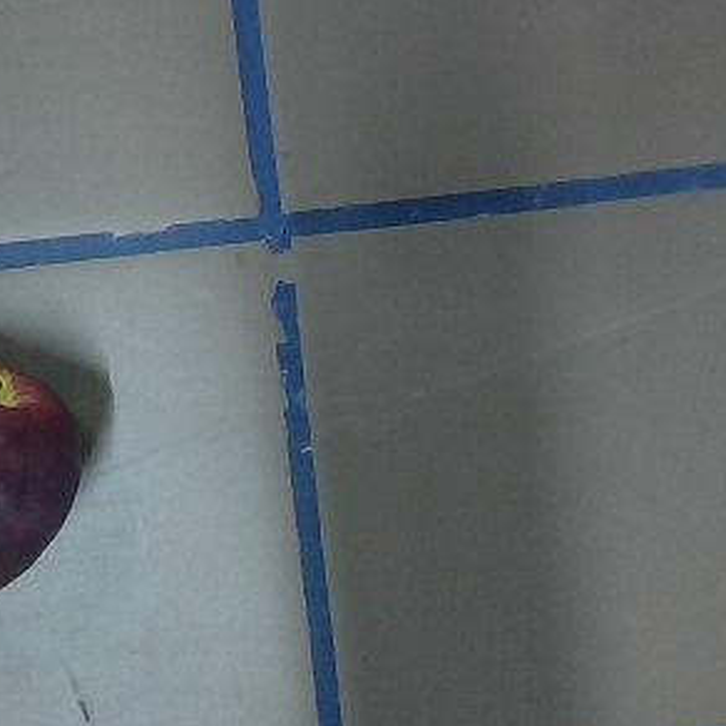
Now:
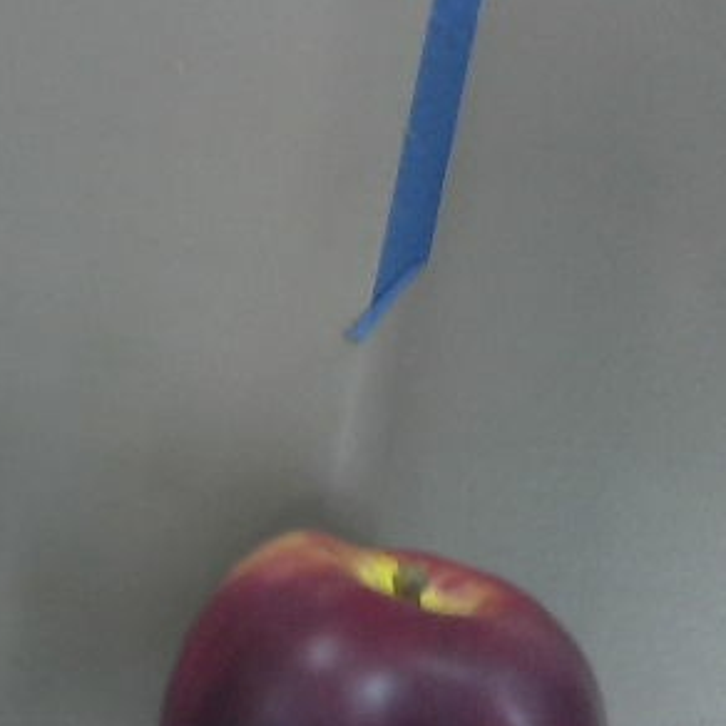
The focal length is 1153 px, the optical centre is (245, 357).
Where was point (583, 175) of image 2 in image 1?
out of view
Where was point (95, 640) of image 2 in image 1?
out of view
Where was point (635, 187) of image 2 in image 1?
out of view
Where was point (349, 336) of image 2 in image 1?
out of view
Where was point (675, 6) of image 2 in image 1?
out of view
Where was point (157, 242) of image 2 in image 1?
out of view
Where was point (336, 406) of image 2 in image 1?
out of view
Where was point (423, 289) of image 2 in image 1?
out of view
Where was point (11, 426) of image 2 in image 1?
out of view
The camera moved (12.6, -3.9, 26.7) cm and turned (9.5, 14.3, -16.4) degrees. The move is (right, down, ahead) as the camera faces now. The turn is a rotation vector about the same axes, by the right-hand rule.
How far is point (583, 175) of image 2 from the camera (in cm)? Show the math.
Match in image 1: out of view, so can't triangulate
Depth: about 23.5 cm
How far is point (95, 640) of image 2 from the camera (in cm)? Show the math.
Match in image 1: out of view, so can't triangulate
Depth: about 21.8 cm
